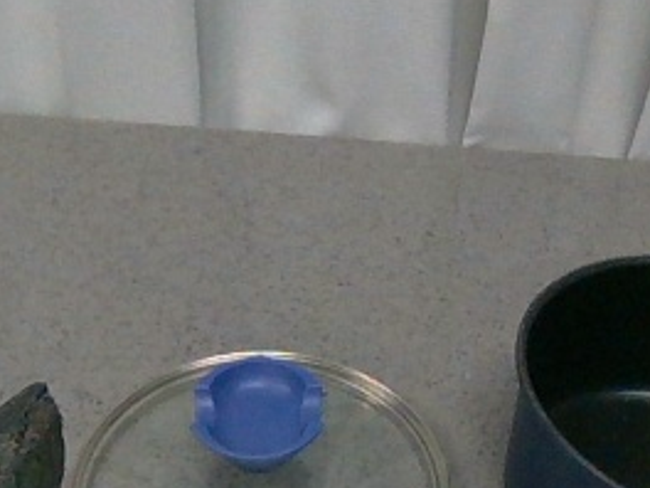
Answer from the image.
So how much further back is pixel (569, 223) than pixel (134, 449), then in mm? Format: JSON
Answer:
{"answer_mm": 184}
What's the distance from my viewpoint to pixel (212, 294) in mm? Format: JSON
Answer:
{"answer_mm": 574}
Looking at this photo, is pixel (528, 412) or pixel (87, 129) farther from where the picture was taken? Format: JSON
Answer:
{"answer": "pixel (87, 129)"}
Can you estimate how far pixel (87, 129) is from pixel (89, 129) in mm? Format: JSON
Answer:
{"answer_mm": 2}
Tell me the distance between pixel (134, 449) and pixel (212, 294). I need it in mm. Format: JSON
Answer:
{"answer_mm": 129}
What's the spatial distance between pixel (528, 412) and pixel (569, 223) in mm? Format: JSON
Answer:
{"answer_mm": 283}
